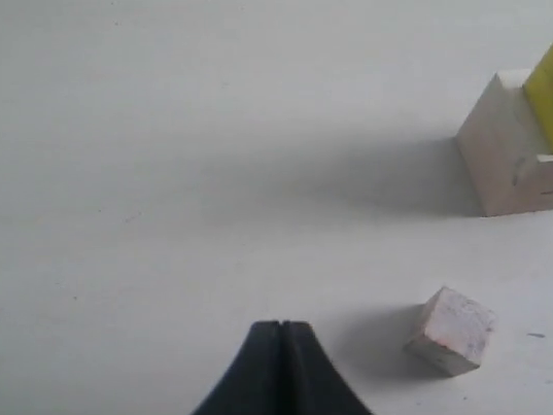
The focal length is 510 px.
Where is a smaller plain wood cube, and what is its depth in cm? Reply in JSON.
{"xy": [452, 332], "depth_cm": 32.2}
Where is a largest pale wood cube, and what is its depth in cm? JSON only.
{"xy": [516, 175], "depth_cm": 36.3}
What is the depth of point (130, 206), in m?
0.387
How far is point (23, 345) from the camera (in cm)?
33.5
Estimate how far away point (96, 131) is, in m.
0.415
